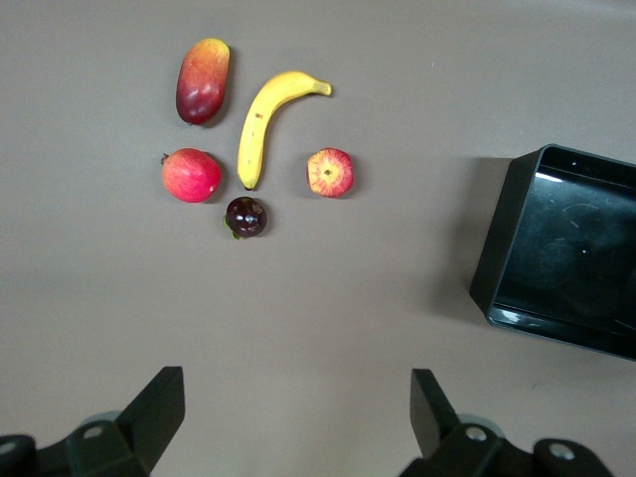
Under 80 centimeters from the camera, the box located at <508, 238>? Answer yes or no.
Yes

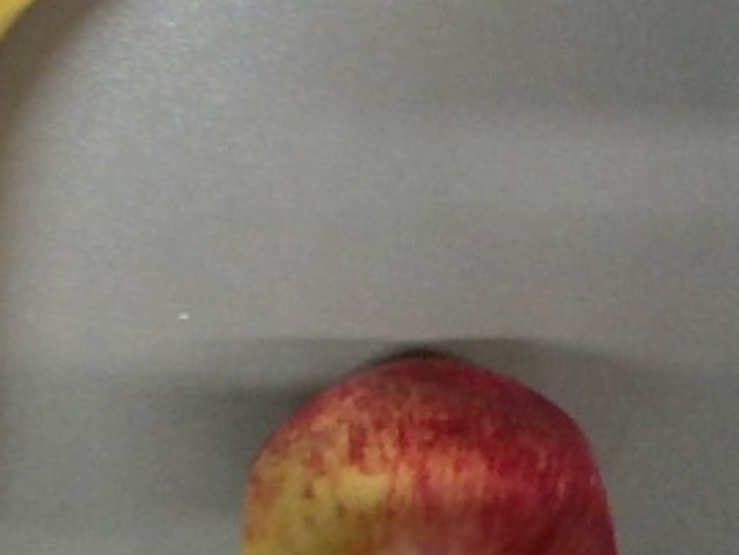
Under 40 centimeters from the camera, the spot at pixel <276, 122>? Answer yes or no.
Yes

